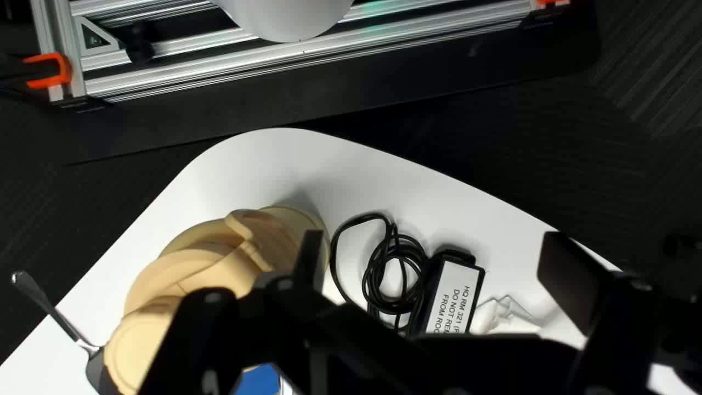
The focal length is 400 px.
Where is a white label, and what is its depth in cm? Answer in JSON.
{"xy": [452, 306], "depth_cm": 39.7}
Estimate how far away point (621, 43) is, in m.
0.887
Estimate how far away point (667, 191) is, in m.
0.904
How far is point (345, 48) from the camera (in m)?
0.432
